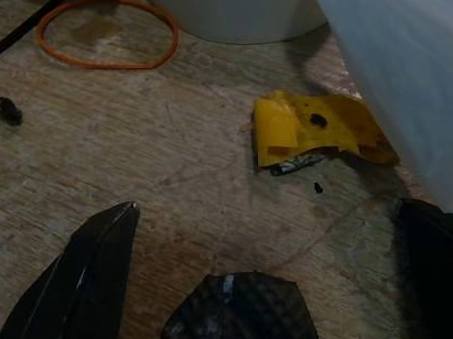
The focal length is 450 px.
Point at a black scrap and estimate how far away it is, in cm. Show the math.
Pixel: (243, 318)
Edges: (176, 309), (313, 323)
Size in the image = sqrt((313 - 176)^2 + (323 - 309)^2) = 138 px
True size ≈ 2.9 cm
Distance from the camera = focal length * true size / size in the image = 450 * 2.9 / 138 = 9.5 cm
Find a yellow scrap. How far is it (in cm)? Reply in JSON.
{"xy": [306, 129], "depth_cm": 12.0}
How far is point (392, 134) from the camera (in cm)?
10.8
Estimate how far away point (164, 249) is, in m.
0.111
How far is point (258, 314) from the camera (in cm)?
9.1
